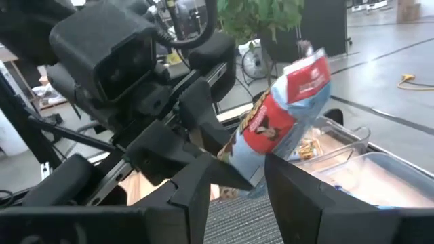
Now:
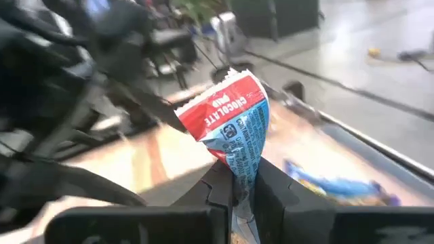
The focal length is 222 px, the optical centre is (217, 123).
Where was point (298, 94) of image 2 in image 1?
[338, 121]
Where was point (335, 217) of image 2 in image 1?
on the gripper
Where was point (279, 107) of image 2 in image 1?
[320, 133]
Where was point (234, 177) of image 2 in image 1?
on the gripper
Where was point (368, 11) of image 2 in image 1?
[398, 36]
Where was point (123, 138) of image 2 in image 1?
hidden
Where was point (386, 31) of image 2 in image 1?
[419, 56]
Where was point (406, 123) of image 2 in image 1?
out of view
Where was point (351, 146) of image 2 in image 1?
[402, 176]
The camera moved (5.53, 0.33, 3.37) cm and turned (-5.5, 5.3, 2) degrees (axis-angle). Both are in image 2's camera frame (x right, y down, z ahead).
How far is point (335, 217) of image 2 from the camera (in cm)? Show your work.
Match in image 1: it moves with the camera, so can't triangulate
Depth by eye ≈ 3.8 cm
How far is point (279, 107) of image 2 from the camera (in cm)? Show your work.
Match in image 1: (320, 133)
Lens distortion: small
Without the rotation = (320, 133) rotated by (5.5, -5.3, -2) degrees = (296, 109)
Parallax in x = 296 - 279 = 17 px
Pixels from centre = 296 - 217 = 79 px
Depth = (focal length × move right - pixels from centre × move ahead) / parallax = (222 × 5.53 - 79 × 3.37) / 17 = (1227.66 - 266.23) / 17 = 961.43 / 17 = 56.6 cm
